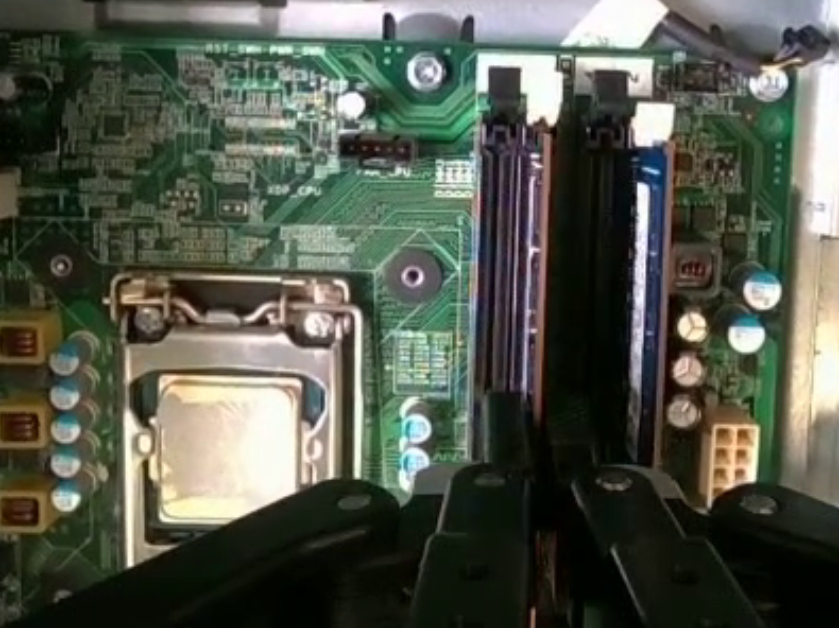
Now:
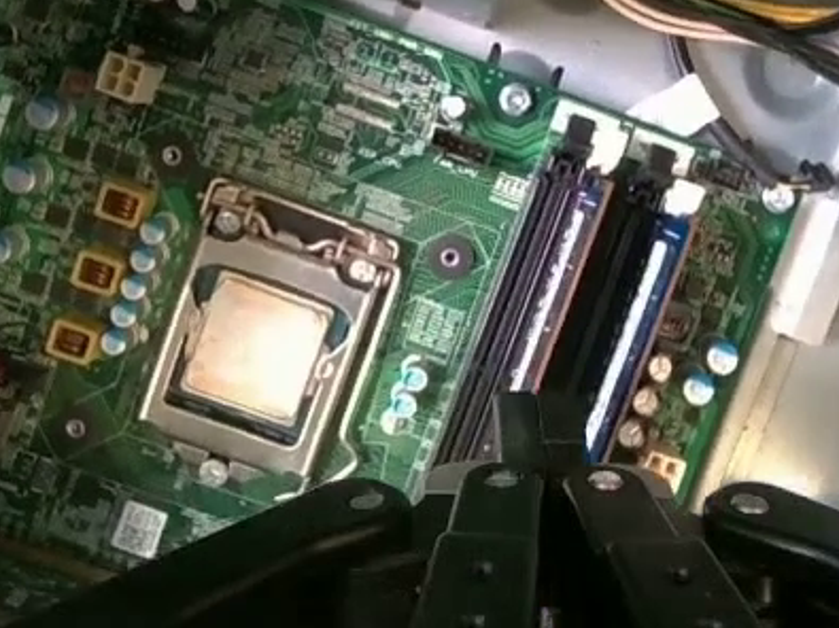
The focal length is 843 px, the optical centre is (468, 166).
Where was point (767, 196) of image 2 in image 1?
[756, 85]
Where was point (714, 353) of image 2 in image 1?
[751, 287]
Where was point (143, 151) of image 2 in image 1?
[28, 271]
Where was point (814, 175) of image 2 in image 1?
[802, 43]
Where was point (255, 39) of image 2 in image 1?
[108, 102]
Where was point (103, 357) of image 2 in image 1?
[62, 515]
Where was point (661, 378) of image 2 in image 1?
[698, 337]
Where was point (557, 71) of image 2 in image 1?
[467, 22]
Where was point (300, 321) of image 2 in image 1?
[267, 404]
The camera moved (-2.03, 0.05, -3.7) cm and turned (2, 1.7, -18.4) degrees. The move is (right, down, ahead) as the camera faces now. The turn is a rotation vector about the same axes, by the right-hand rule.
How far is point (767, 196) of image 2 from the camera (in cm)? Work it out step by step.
Same point in image 1: (756, 85)
Lens distortion: small
Corrected for the turn = (756, 85) rotated by (-2, -1.7, 18.4) degrees = (735, 205)
Parallax in x = 735 - 767 = -32 px
Pixels from centre = 735 - 468 = 267 px
Depth = (focal length · move right - pixels from centre · move ahead) / parallax = (843 · (-2.03) - 267 · (-3.7)) / (-32) = (-1711.29 - (-987.9)) / (-32) = -723.39 / (-32) = 22.6 cm
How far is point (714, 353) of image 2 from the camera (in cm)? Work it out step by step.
Same point in image 1: (751, 287)
Lens distortion: small
Corrected for the turn = (751, 287) rotated by (-2, -1.7, 18.4) degrees = (669, 395)
Parallax in x = 669 - 714 = -45 px
Pixels from centre = 669 - 468 = 201 px
Depth = (focal length · move right - pixels from centre · move ahead) / parallax = (843 · (-2.03) - 201 · (-3.7)) / (-45) = (-1711.29 - (-743.7)) / (-45) = -967.59 / (-45) = 21.5 cm
